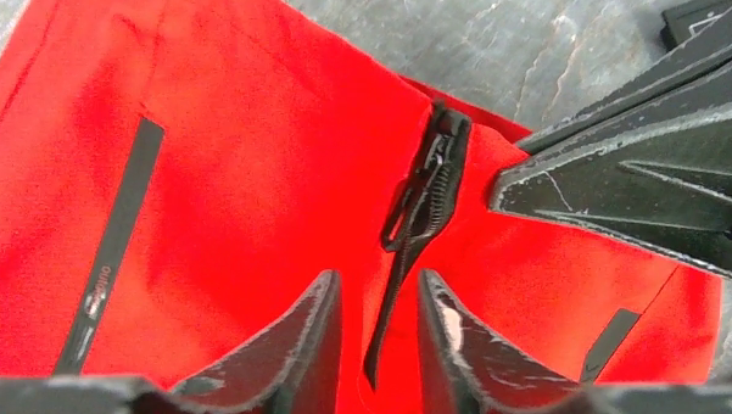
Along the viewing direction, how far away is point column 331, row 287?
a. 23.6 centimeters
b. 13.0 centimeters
b.
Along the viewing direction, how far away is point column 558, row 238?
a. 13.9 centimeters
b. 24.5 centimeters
b.
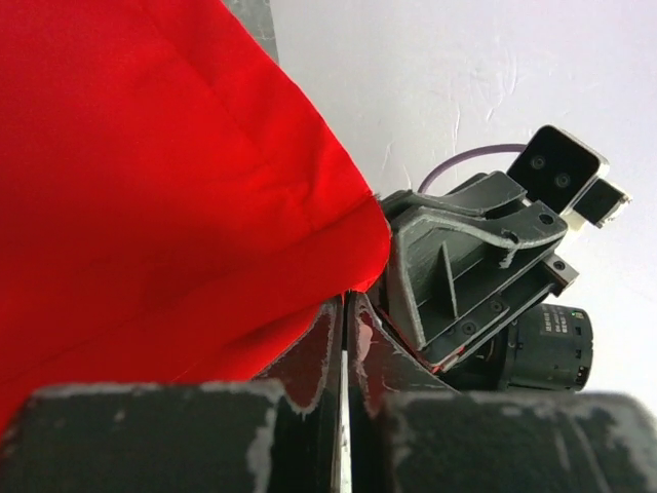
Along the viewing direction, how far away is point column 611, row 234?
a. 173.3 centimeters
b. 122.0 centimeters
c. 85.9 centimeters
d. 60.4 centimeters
d.
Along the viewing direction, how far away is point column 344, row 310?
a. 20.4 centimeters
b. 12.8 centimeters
b.
